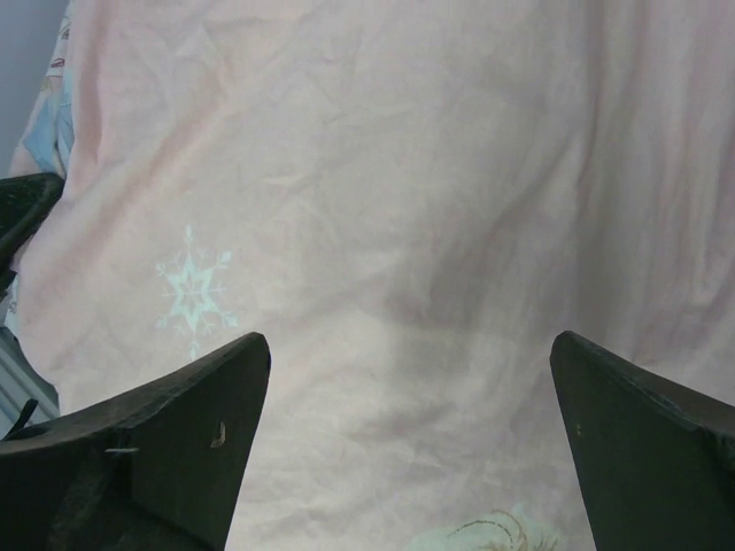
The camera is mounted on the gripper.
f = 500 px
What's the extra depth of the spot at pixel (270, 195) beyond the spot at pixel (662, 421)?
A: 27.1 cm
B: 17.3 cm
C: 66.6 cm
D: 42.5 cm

B

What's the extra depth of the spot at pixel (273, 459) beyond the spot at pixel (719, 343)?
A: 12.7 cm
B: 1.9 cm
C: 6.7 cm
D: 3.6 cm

D

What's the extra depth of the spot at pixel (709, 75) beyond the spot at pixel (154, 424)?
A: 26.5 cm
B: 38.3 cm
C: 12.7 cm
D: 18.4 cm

C

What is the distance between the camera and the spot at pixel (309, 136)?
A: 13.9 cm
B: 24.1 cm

B

